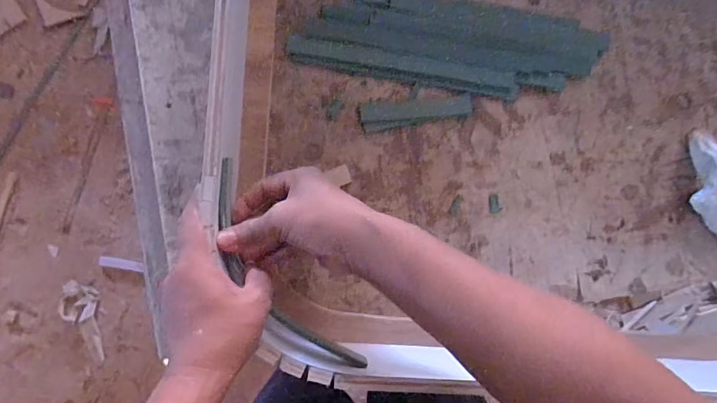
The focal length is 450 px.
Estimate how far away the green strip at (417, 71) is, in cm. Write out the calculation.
Endpoints: (286, 45), (519, 89)
True span ≈ 26.1 cm
Apparent span = √((519 − 286)² + (89 − 45)²) = 237 px
Distance from the camera = focal length × true span ÷ apparent span = 450 × 26.1 ÷ 237 = 49.6 cm
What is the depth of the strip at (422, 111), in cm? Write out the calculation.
Endpoints: (359, 119), (472, 105)
True span ≈ 12.6 cm
Apparent span = √((472 − 359)² + (119 − 105)²) = 114 px
Distance from the camera = focal length × true span ÷ apparent span = 450 × 12.6 ÷ 114 = 49.7 cm
